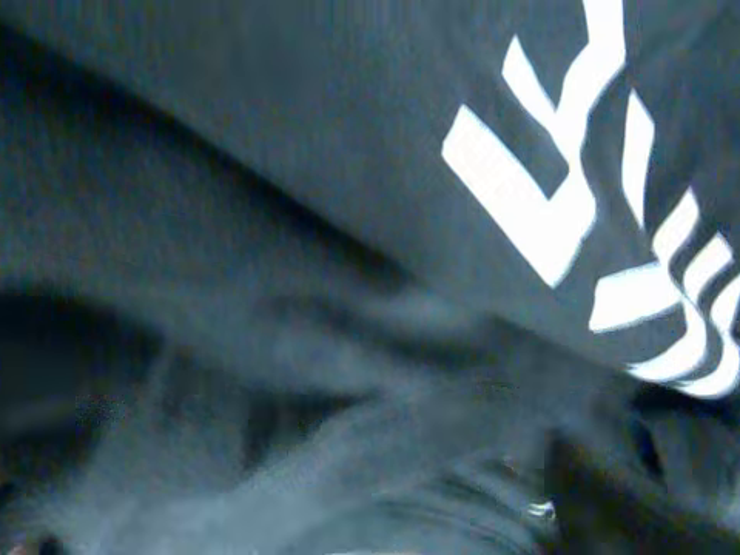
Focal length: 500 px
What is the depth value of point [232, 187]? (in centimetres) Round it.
Roughly 11 cm from the viewpoint.
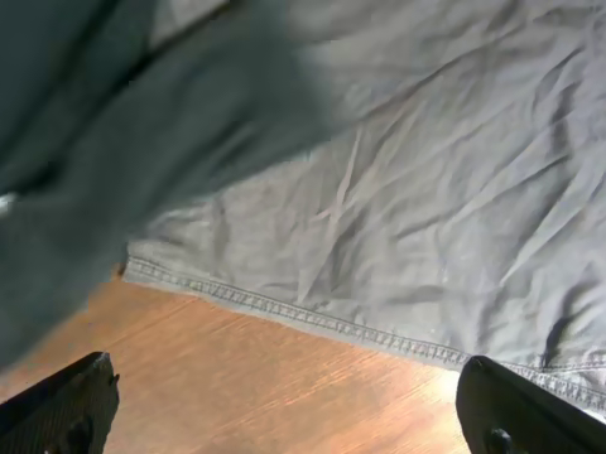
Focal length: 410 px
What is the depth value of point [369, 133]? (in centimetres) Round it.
Roughly 29 cm from the viewpoint.
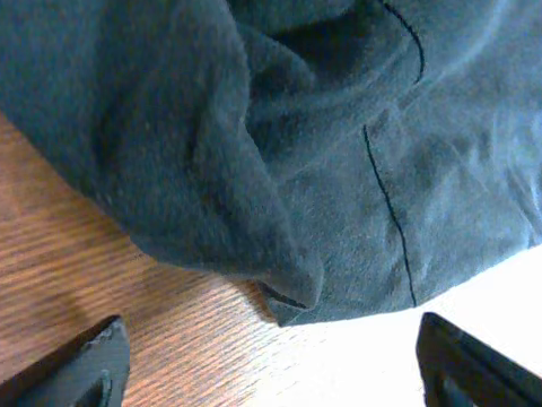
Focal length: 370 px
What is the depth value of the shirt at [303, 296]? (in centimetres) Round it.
Roughly 10 cm from the viewpoint.
